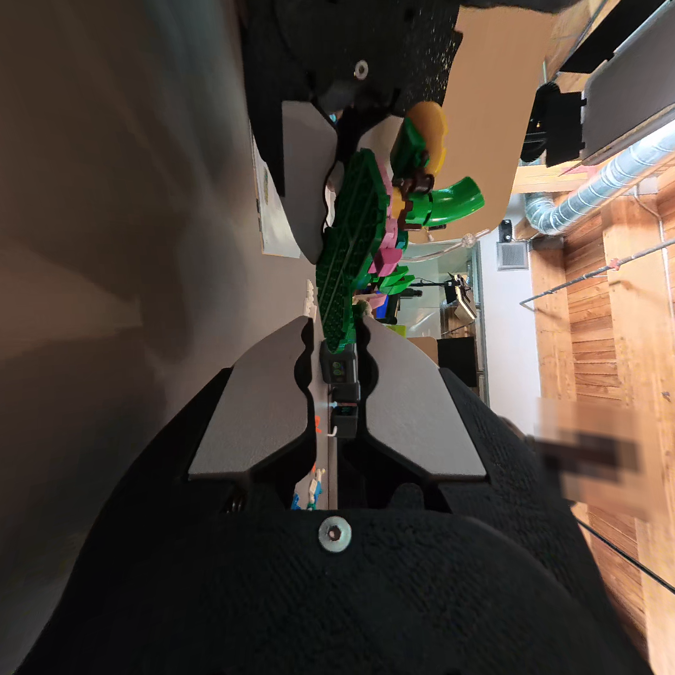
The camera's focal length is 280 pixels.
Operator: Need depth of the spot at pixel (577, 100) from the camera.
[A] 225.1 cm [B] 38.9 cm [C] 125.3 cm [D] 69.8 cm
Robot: [D] 69.8 cm
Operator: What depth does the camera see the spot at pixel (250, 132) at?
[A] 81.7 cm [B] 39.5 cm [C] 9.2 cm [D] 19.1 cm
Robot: [D] 19.1 cm
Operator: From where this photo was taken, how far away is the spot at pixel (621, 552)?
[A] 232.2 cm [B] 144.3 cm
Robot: [A] 232.2 cm
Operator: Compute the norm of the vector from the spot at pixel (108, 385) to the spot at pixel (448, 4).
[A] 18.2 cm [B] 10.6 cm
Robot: [A] 18.2 cm
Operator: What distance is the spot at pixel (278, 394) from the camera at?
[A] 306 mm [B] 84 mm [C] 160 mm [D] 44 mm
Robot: [B] 84 mm
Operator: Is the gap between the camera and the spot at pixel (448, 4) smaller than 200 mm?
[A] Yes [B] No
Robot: [A] Yes
